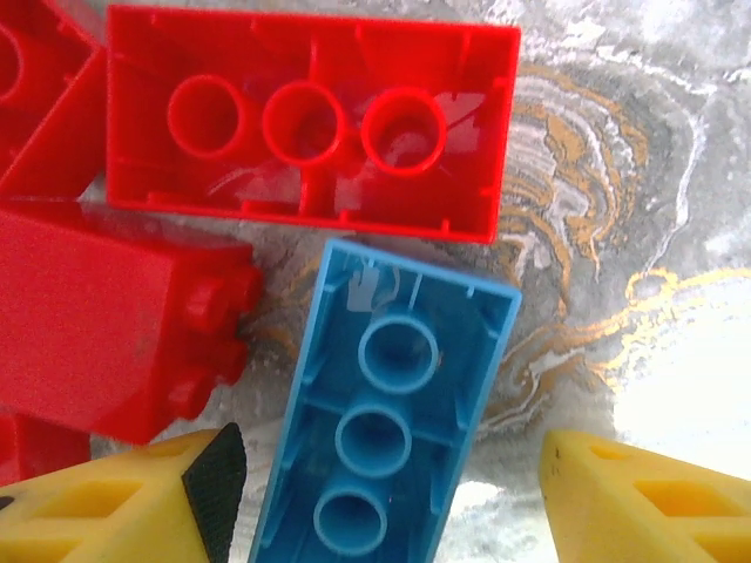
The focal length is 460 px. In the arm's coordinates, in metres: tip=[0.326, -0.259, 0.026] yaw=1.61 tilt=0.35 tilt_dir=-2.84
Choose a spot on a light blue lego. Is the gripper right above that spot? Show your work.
Light blue lego: at (387, 434)
Going straight down, the gripper lands at: (387, 455)
Gap right in the picture: about 0.001 m
Gap up in the picture: about 0.007 m
Picture right, in the arm's axes = (cos(yaw), sin(yaw)) = (cos(1.61), sin(1.61)) = (-0.039, 0.999)
Picture up, in the arm's axes = (-sin(yaw), cos(yaw)) = (-0.999, -0.039)
Move = gap right * picture right + gap up * picture up = 0.001 * (-0.039, 0.999) + 0.007 * (-0.999, -0.039) = (-0.007, 0.001) m
New position = tip + move = (0.326, -0.259) + (-0.007, 0.001) = (0.319, -0.258) m
Length of the move = sqrt((-0.007)^2 + 0.001^2) = 0.007 m
Lined up (within 0.02 m)? 0.007 < 0.02, so yes
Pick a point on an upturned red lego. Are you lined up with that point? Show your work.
Upturned red lego: at (310, 124)
Going straight down, the gripper lands at: (387, 455)
Gap right in the picture: about -0.014 m
Gap up in the picture: about 0.066 m
Picture right, in the arm's axes = (cos(yaw), sin(yaw)) = (cos(1.61), sin(1.61)) = (-0.039, 0.999)
Picture up, in the arm's axes = (-sin(yaw), cos(yaw)) = (-0.999, -0.039)
Move = gap right * picture right + gap up * picture up = -0.014 * (-0.039, 0.999) + 0.066 * (-0.999, -0.039) = (-0.065, -0.017) m
New position = tip + move = (0.326, -0.259) + (-0.065, -0.017) = (0.261, -0.276) m
Length of the move = sqrt((-0.065)^2 + (-0.017)^2) = 0.067 m
Lined up (within 0.02 m)? 0.067 >= 0.02, so no
